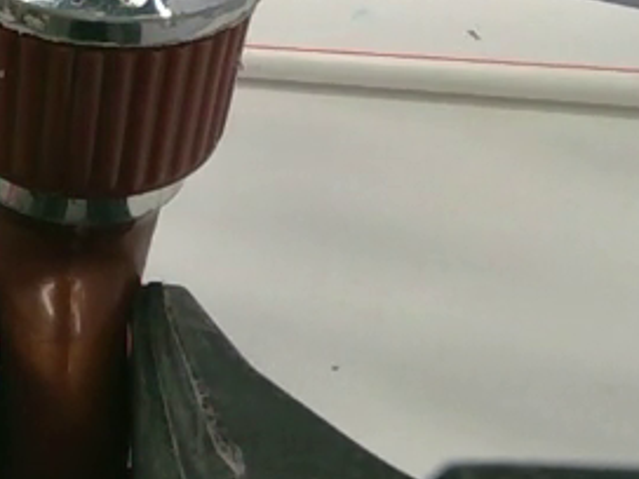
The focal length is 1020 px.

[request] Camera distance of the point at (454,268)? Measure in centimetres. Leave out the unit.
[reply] 61.2
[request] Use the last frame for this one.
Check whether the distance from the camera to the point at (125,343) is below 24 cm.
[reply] Yep.
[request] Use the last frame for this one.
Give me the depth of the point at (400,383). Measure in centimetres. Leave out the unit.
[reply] 56.2
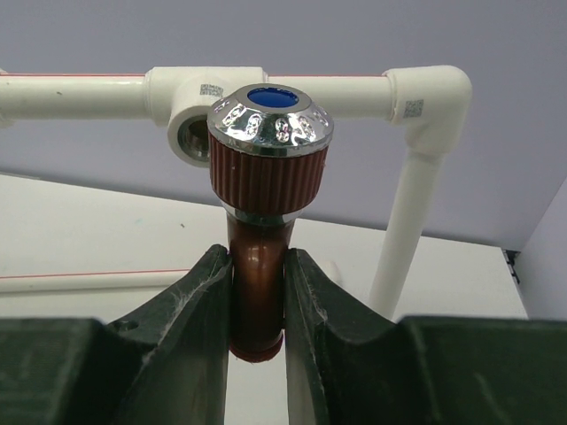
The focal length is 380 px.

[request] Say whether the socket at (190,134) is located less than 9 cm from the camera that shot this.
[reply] Nope.
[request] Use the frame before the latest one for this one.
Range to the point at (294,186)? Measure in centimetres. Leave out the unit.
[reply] 65.6
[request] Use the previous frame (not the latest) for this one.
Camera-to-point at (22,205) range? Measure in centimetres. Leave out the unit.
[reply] 11.1
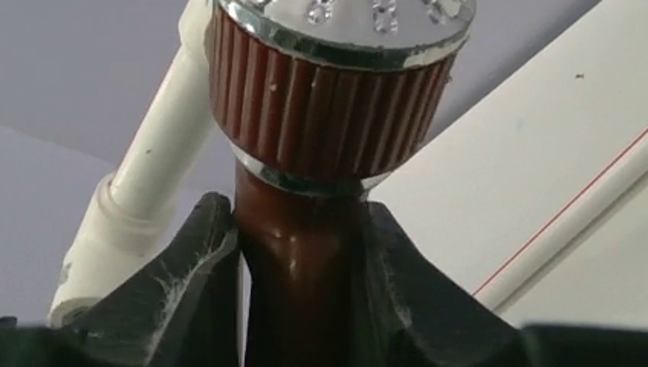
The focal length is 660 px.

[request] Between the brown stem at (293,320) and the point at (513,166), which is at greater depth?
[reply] point at (513,166)
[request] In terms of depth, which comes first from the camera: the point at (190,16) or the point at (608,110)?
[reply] point at (190,16)
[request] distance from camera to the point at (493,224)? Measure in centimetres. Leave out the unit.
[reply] 67.7
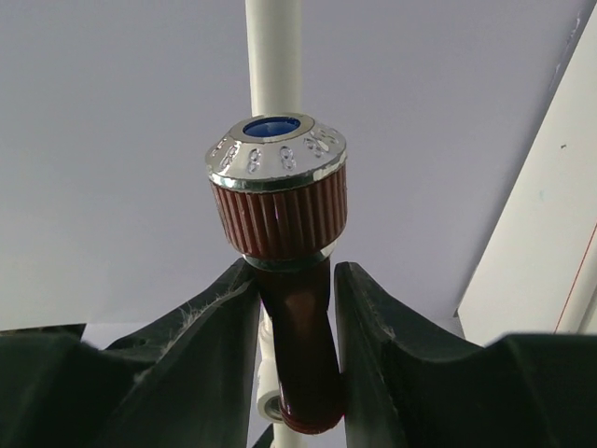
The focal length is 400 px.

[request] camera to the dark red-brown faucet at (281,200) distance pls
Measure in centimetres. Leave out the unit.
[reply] 8.7
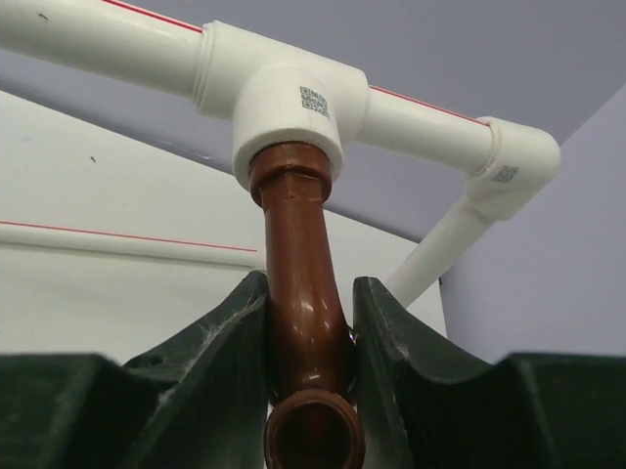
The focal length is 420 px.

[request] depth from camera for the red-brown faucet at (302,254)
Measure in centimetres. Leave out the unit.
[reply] 11.6
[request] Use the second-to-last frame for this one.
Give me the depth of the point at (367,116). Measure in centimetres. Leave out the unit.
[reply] 61.8
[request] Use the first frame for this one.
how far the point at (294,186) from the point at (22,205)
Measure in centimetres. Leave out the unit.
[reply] 54.7
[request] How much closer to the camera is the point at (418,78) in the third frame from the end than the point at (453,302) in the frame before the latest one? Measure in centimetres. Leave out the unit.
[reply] 88.0
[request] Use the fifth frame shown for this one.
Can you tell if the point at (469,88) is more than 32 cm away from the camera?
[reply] Yep.
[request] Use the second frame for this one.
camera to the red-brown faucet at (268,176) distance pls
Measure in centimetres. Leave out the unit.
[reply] 10.7
